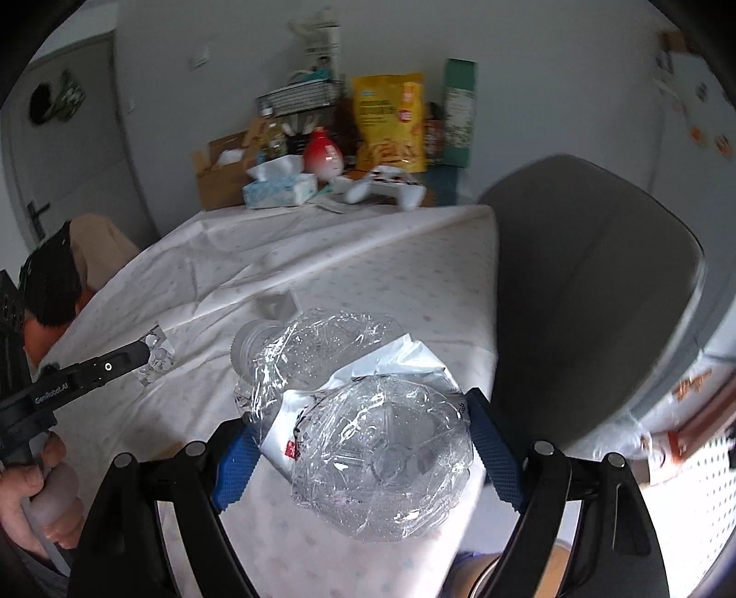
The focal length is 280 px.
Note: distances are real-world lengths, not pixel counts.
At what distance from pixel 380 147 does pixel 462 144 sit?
261mm

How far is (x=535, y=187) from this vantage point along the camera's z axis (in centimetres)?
40.2

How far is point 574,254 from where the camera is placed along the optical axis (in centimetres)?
34.9

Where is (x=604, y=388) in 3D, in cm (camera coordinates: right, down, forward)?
(25.1, 7.8, 21.5)

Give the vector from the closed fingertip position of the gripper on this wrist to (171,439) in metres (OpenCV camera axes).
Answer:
(-0.180, 0.077, 0.064)

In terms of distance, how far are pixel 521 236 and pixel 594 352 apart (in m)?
0.25

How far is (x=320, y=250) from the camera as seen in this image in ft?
1.21

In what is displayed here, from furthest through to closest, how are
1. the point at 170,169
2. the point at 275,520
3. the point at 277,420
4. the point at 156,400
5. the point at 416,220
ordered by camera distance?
the point at 170,169 > the point at 416,220 > the point at 156,400 > the point at 275,520 > the point at 277,420

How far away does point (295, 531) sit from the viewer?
0.480 ft

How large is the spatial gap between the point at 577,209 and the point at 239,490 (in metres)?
0.51

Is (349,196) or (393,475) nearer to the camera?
(393,475)

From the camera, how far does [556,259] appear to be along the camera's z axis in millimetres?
380

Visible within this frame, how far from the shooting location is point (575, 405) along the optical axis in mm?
256

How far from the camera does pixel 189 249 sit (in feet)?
1.48

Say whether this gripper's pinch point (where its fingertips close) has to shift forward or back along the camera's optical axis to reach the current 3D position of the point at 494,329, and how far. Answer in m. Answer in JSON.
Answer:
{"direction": "forward", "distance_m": 0.163}

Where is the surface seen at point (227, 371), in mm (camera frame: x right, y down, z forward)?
(-138, 55, 250)

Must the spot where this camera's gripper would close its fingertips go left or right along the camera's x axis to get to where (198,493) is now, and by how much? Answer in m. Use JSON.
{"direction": "left", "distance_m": 0.044}

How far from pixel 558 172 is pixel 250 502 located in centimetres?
60.7

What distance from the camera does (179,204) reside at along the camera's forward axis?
127.2 cm

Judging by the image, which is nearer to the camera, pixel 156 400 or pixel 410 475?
pixel 410 475

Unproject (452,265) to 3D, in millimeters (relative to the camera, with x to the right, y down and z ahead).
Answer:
(110, -65, 354)

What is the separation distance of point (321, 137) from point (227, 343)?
1.794ft

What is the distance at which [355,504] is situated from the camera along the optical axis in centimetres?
9.0

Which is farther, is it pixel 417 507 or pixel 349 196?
pixel 349 196

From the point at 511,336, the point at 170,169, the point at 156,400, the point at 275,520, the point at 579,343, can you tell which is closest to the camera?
the point at 275,520

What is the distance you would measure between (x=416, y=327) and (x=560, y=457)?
0.22 metres

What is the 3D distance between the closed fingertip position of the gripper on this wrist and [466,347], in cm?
15.7
